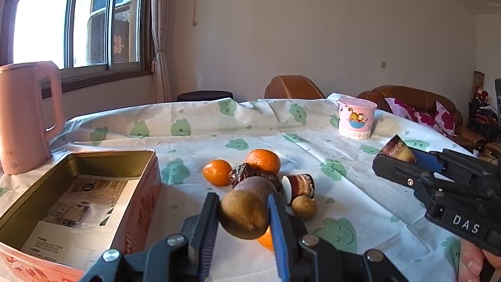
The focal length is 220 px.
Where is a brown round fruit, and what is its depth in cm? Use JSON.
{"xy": [242, 212], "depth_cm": 10.4}
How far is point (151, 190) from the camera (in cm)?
22.5
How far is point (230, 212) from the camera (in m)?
0.105
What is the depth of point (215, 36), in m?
2.377
